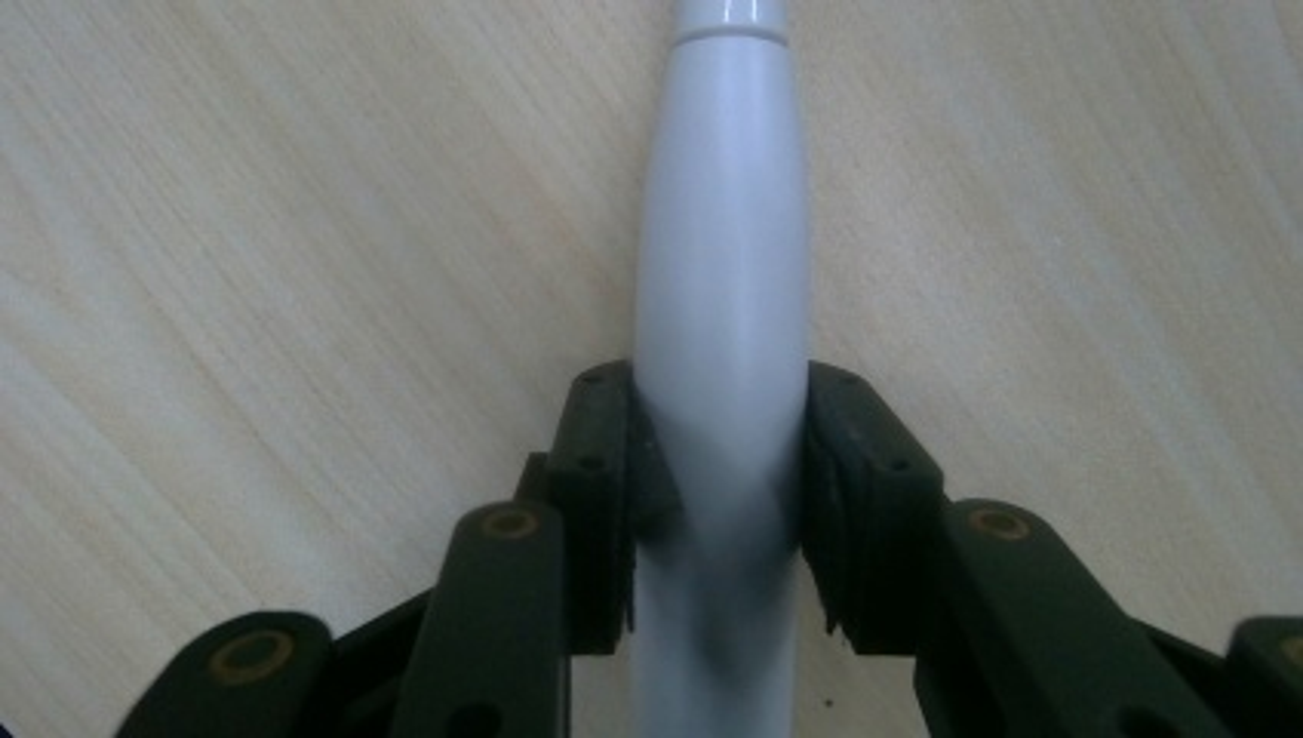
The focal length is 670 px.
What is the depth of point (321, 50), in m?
0.11
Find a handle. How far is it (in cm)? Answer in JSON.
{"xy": [723, 385], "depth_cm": 8.2}
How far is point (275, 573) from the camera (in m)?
0.12
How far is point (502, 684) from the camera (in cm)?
4.9
